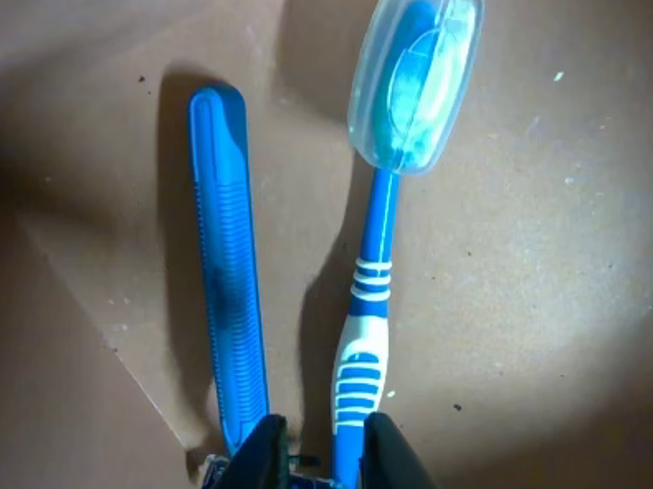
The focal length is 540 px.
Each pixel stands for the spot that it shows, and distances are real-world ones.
The straight-line distance between the spot at [154, 12] and the spot at [108, 385] is 0.09 m.
The direct distance between the spot at [37, 119] and the spot at [50, 309] works out to 0.05 m.
From where the picture was taken, the spot at [9, 468] is about 0.11 m away.
The Euclidean distance from the spot at [633, 268] to the spot at [455, 481] measures 0.08 m.
